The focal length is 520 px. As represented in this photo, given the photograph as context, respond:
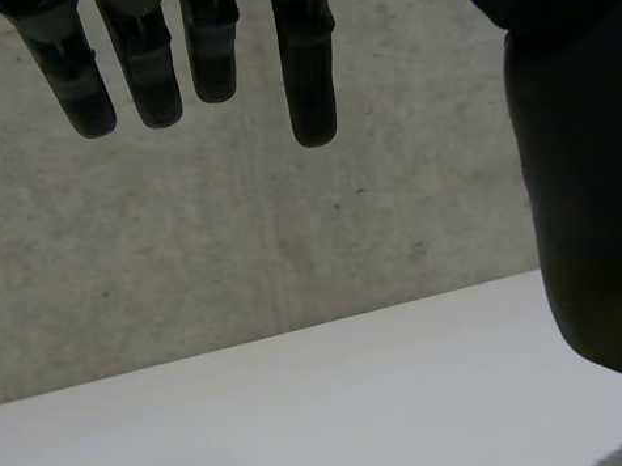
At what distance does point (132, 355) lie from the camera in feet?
2.04

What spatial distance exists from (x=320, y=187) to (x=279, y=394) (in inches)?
12.11

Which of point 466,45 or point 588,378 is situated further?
point 466,45

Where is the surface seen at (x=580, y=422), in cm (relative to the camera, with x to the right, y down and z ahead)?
(17.6, 12.4, 32.6)

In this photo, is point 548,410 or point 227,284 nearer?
point 548,410

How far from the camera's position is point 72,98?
12.9 centimetres

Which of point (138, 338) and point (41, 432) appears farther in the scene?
point (138, 338)

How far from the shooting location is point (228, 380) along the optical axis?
525 mm

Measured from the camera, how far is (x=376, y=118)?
70.7 cm

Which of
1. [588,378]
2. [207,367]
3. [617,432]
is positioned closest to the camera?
[617,432]

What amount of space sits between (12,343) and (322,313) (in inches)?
14.86

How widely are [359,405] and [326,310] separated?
11.32 inches

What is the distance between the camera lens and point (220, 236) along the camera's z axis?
648 mm

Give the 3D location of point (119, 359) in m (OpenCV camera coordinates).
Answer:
(-0.233, 0.154, 0.616)

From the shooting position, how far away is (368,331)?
2.016 feet

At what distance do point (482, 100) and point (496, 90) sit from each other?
0.099 ft

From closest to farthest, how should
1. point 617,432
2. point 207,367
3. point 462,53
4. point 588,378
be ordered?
point 617,432
point 588,378
point 207,367
point 462,53

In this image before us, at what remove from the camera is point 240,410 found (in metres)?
0.44

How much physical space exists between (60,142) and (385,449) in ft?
1.60

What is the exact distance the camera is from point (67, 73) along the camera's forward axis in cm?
12.3

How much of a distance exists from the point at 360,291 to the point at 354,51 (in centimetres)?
32.1

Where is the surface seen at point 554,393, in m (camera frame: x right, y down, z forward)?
(0.183, 0.120, 0.377)

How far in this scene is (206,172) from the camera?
2.099 feet
